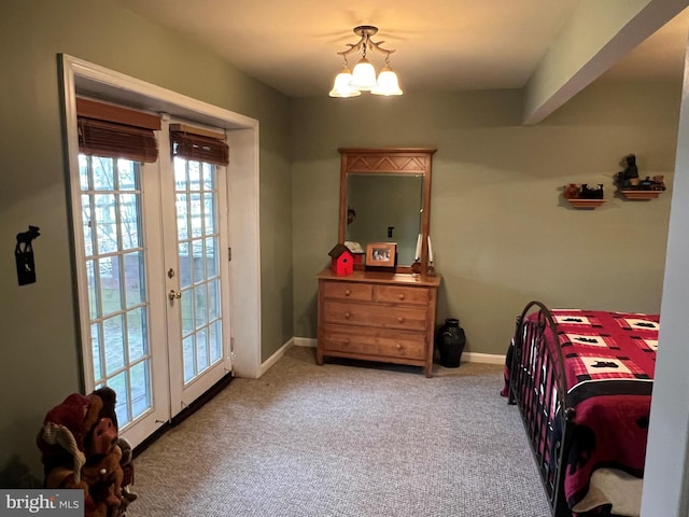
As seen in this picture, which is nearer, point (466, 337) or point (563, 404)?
point (563, 404)

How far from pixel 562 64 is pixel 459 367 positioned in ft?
8.39

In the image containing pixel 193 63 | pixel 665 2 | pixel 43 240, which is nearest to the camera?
pixel 665 2

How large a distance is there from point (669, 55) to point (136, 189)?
3.30 meters

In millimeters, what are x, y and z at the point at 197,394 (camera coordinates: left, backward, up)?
(1041, -3363, -964)

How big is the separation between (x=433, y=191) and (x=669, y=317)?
10.6 ft

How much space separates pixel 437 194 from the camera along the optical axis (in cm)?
416

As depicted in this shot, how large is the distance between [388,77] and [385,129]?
1.67m

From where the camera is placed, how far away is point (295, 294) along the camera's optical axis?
4590 mm

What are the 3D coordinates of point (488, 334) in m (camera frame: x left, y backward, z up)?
(-1.28, -4.24, -0.68)

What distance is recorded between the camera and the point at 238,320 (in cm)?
380

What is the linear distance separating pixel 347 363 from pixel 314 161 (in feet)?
6.06

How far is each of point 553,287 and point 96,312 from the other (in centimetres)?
346

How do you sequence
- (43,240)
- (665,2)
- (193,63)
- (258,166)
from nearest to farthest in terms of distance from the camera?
(665,2) → (43,240) → (193,63) → (258,166)

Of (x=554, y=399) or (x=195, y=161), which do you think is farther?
(x=195, y=161)

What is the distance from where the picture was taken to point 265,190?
3854mm

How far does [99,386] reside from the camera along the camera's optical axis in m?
2.45

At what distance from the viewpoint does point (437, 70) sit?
3346 mm

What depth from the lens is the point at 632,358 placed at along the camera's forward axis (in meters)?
2.41

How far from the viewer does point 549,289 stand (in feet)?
13.3

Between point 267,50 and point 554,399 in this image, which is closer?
point 554,399

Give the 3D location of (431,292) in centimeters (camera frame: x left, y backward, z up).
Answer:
(-69, -376, -27)

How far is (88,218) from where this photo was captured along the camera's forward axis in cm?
232
